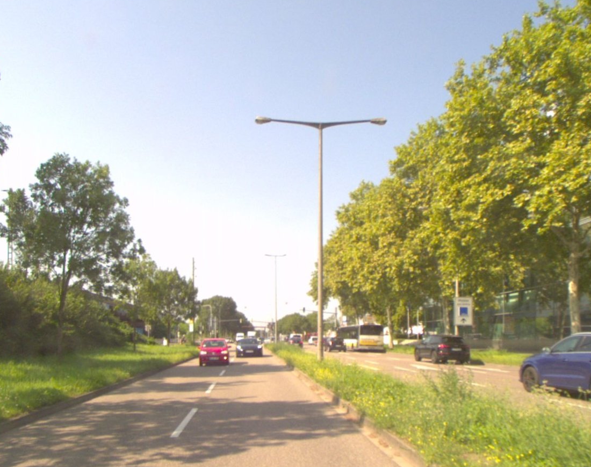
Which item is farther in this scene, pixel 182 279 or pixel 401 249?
pixel 182 279

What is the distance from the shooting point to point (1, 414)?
8.10 metres

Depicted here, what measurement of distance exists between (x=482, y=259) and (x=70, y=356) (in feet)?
78.4

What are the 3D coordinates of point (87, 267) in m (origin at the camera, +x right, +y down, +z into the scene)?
(-10.02, 1.63, 22.79)

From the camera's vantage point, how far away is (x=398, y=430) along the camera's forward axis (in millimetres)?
5889

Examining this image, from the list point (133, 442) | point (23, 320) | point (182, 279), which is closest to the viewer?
point (133, 442)

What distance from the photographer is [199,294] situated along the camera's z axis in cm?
5150

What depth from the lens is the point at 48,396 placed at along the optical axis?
9838mm

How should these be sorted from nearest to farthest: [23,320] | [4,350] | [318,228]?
[318,228] < [4,350] < [23,320]

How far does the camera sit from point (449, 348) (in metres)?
25.9

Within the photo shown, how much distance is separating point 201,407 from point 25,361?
547 inches

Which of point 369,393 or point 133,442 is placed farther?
point 369,393

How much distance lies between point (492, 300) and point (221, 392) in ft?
88.7

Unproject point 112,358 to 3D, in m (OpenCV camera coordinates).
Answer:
(-10.08, 6.66, 25.09)

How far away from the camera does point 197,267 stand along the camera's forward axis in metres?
71.4

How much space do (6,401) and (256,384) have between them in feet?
26.1

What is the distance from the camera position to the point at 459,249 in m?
25.4

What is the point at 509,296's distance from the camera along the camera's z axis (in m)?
58.0

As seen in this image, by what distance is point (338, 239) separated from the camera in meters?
55.4

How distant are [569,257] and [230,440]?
24313 mm

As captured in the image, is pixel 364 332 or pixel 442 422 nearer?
pixel 442 422

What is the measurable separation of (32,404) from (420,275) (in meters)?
30.4

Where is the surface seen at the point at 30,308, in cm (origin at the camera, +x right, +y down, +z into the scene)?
(-1435, 396, 2499)
